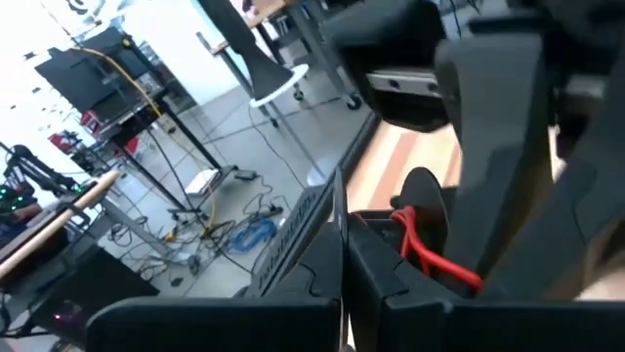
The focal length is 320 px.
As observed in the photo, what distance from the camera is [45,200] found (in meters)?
2.197

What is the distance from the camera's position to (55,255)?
1897 millimetres

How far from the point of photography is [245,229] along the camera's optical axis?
208.5 centimetres

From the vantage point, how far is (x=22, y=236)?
5.841 ft

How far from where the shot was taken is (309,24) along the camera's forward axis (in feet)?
7.622

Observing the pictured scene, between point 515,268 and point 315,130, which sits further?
point 315,130

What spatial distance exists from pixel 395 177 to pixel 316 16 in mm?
2170

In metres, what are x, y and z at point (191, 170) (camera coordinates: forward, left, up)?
(3.262, 1.271, 0.087)

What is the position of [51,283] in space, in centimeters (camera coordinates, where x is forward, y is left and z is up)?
(179.0, 150.8, -59.4)

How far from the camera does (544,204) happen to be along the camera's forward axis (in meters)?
0.067

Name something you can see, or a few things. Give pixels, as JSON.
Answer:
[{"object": "round black reel", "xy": [421, 199]}]

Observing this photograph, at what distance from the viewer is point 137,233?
225.4 centimetres

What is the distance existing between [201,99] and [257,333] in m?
6.085

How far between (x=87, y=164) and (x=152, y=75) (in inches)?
103.04

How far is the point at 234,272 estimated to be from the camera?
178.4cm

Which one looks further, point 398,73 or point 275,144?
point 275,144

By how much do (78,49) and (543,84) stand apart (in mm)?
2617

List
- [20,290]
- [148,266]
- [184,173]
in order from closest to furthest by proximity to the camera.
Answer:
1. [20,290]
2. [148,266]
3. [184,173]
